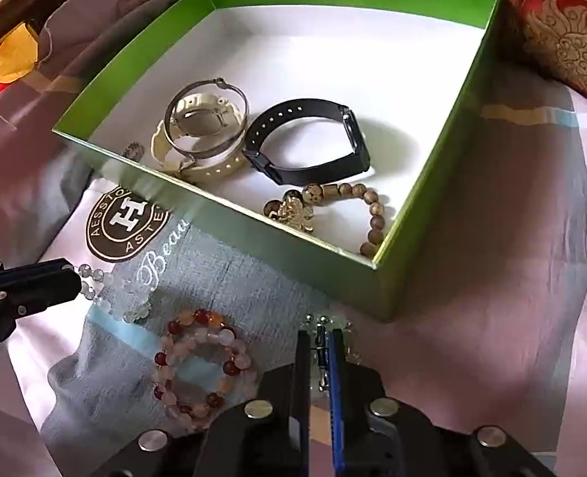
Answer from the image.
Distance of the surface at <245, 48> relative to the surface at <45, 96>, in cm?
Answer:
19.7
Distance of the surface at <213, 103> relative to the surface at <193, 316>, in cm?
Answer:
13.8
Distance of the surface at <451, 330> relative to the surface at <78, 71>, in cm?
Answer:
34.1
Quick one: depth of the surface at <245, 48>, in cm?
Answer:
30.4
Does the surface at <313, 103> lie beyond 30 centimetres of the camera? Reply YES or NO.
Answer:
NO.
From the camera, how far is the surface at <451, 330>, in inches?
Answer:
5.5
